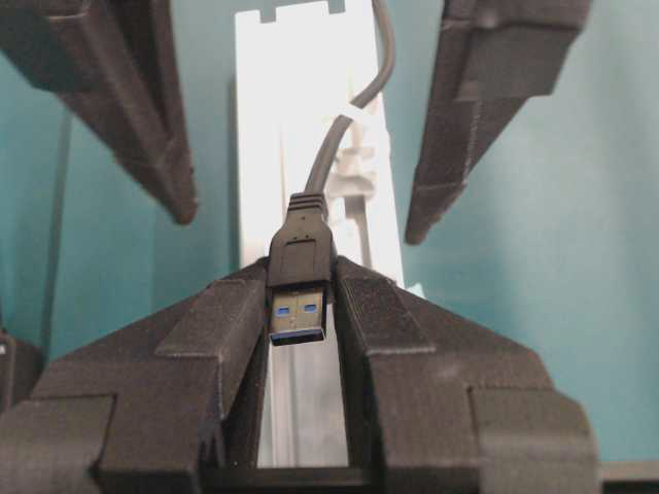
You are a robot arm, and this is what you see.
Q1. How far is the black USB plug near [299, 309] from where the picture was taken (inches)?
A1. 5.8

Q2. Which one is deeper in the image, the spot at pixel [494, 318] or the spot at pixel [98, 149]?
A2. spot at pixel [98, 149]

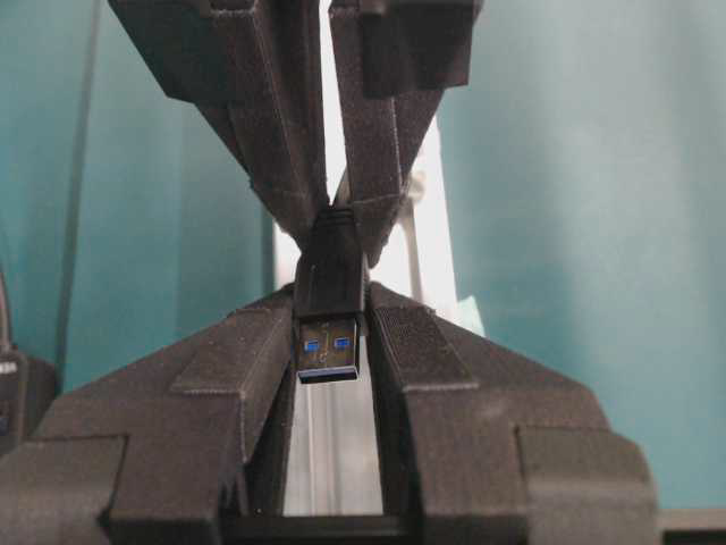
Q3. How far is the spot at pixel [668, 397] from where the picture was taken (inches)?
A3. 9.4

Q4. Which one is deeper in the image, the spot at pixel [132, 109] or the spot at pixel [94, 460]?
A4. spot at pixel [132, 109]

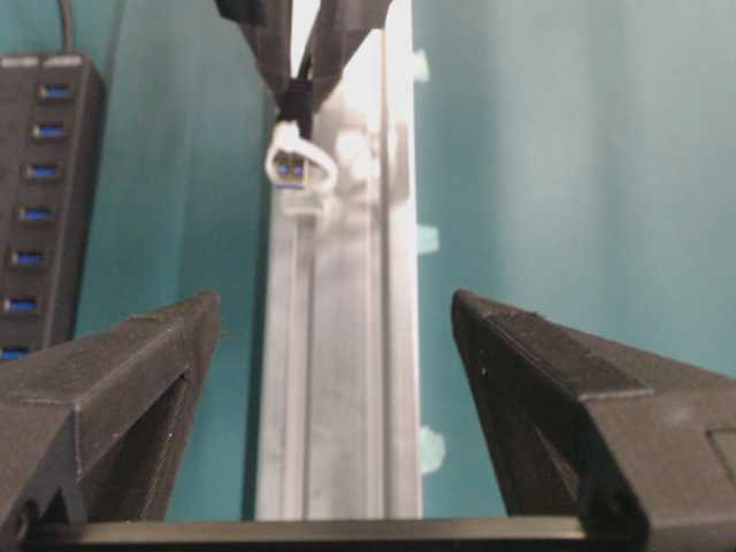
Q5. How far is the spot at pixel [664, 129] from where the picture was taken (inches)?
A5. 13.5

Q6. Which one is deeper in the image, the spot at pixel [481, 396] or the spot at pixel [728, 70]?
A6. spot at pixel [728, 70]

